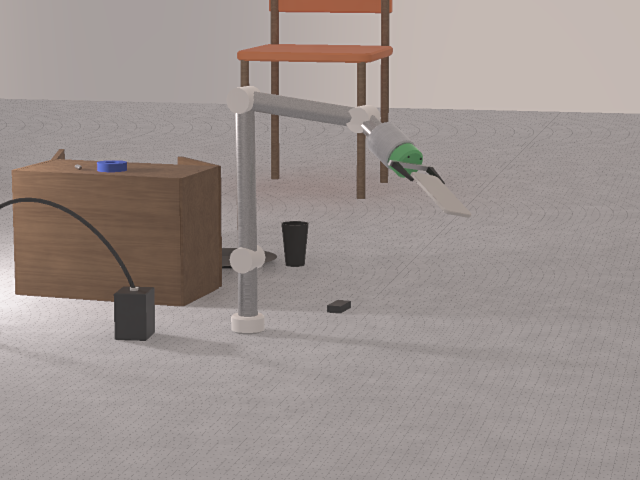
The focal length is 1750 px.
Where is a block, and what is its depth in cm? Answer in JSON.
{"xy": [338, 306], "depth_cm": 386.2}
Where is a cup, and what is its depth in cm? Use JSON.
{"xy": [295, 242], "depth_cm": 439.2}
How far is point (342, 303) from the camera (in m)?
3.890
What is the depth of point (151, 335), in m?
3.640
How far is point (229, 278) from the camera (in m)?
4.259
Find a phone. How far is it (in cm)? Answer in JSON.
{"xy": [441, 195], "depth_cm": 341.3}
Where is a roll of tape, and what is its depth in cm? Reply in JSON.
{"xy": [112, 166], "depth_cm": 397.8}
